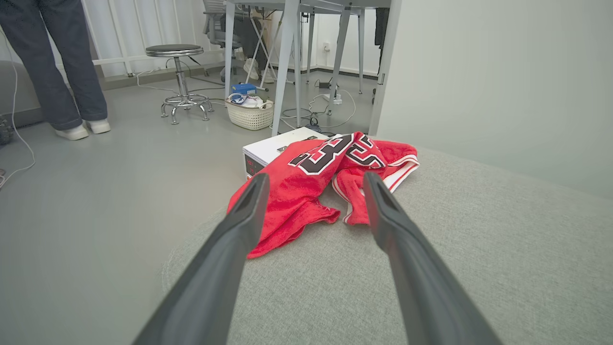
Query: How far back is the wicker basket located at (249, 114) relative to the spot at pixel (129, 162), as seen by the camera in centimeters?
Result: 28.2
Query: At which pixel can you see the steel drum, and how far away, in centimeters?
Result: not in the image
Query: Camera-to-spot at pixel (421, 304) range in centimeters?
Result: 5.6
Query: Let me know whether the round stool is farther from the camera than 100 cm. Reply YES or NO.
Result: YES
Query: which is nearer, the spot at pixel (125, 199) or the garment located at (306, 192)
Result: garment located at (306, 192)
